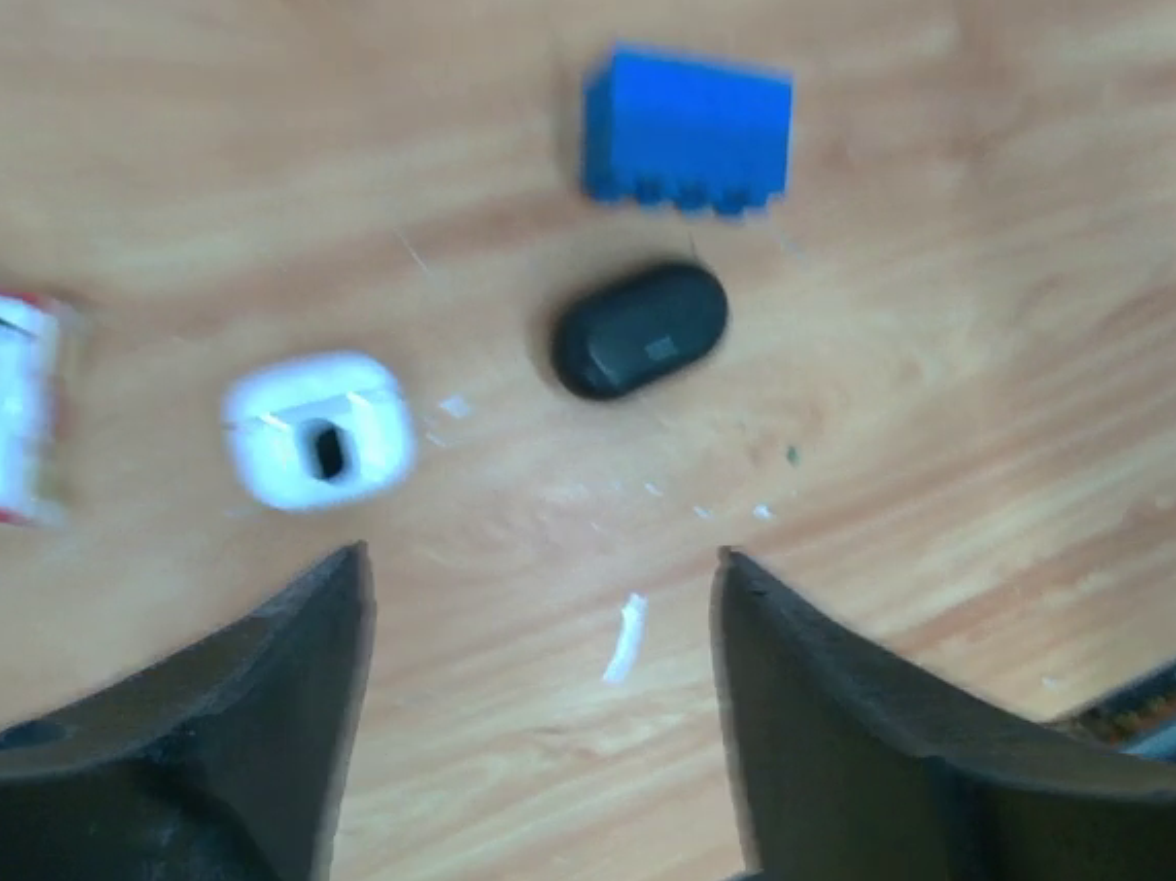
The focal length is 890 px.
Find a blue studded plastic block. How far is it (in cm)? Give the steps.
Pixel: (688, 116)
Opposite edges: (586, 120), (786, 144)
Span in the image = √((786 - 586)² + (144 - 120)²) = 201 px
True span ≈ 6.7 cm
Distance = focal length × true span / span in the image = 890 × 6.7 / 201 = 29.7 cm
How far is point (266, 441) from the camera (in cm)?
26.7
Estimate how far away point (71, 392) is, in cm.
27.2
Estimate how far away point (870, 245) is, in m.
0.347
